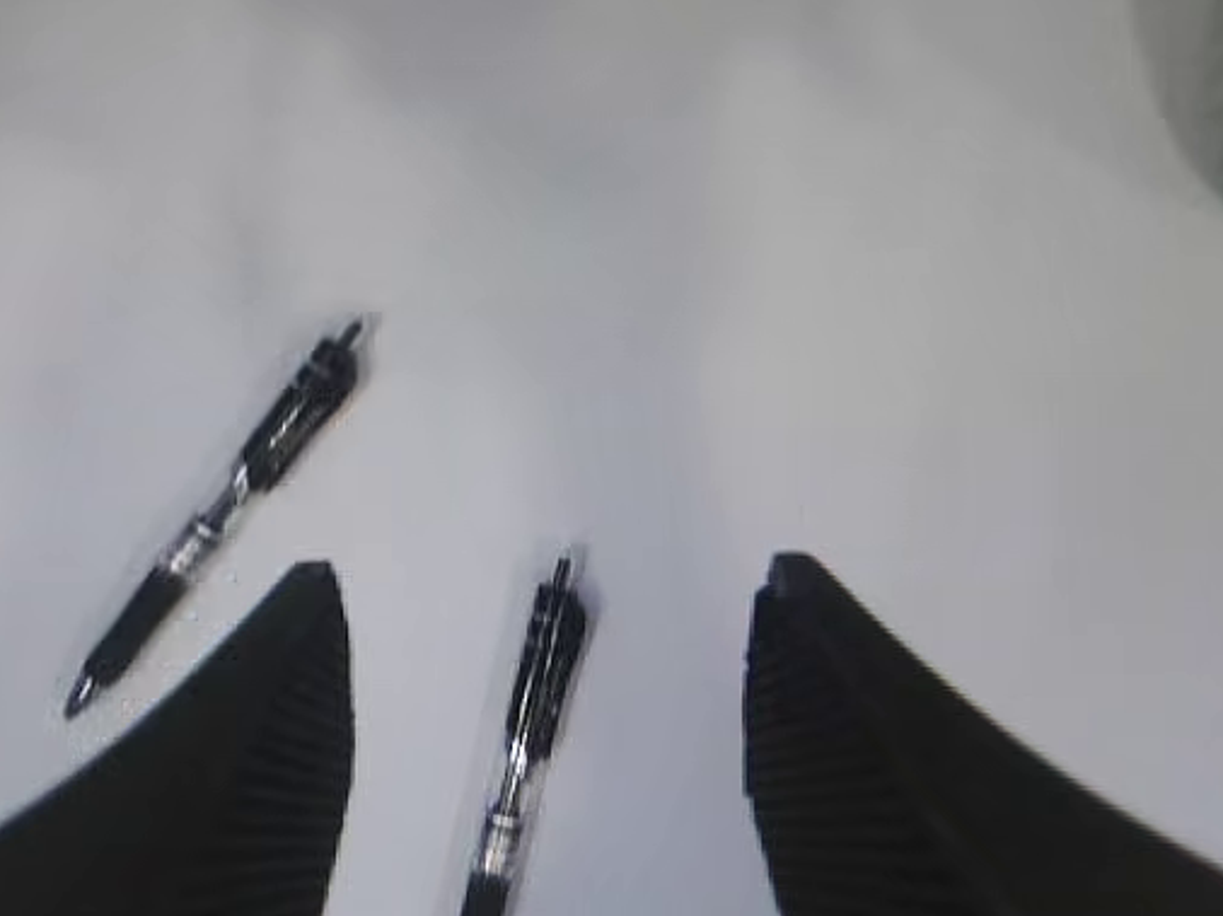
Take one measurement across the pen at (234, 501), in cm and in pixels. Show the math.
Actual size: about 14.5 cm
Endpoints: (76, 715), (363, 329)
Size in the image = sqrt((363 - 76)^2 + (715 - 329)^2) = 481 px
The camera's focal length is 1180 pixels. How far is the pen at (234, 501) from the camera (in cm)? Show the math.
Depth = focal length * actual size / size in the image = 1180 * 14.5 / 481 = 35.6 cm
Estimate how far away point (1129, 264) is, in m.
0.319
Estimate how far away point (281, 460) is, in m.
0.344
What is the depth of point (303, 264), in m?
0.351
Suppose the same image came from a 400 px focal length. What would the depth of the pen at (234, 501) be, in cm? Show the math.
Depth = focal length * actual size / size in the image = 400 * 14.5 / 481 = 12.1 cm
